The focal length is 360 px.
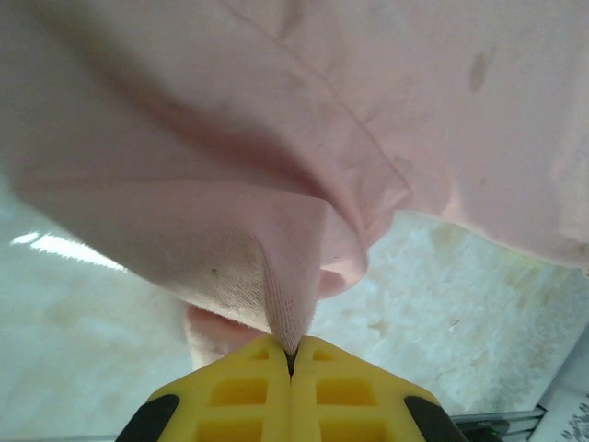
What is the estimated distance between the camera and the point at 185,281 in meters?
0.134

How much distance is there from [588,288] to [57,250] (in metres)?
0.666

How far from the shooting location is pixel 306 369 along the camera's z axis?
2.88 inches

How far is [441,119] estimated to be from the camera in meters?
0.215

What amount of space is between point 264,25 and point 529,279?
0.389 m

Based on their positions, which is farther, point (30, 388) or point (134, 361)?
point (134, 361)

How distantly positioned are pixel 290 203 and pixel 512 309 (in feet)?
1.152

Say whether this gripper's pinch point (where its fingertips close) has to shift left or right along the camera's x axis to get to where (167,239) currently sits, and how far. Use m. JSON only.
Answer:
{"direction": "left", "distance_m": 0.045}

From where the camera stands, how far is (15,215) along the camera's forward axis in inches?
4.61

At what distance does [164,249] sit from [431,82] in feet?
0.550

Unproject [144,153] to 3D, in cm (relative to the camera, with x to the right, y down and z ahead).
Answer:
(-5.3, -2.6, 13.2)

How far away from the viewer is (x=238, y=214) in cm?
13.6

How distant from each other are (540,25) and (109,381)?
0.324m

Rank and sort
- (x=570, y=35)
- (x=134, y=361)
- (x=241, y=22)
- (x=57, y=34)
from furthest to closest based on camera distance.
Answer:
(x=570, y=35)
(x=134, y=361)
(x=241, y=22)
(x=57, y=34)

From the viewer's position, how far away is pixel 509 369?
46.8 cm

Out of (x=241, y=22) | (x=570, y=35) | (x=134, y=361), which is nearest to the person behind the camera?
(x=241, y=22)

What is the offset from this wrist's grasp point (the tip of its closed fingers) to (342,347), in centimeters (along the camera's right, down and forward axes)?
(3.6, 4.9, 15.1)

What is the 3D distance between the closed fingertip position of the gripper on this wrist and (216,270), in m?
0.048

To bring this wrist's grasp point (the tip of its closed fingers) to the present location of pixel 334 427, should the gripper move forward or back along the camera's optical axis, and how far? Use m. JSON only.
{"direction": "back", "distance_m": 0.034}

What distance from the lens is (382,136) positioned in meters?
0.195

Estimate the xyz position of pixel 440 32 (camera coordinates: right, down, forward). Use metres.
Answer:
(0.081, -0.102, 0.192)

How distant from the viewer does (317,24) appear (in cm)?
15.0

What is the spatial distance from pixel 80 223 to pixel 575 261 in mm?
499

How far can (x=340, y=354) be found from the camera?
0.081 metres

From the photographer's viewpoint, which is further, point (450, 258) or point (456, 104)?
point (450, 258)

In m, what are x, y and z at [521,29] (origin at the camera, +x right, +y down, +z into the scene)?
(0.148, -0.123, 0.227)
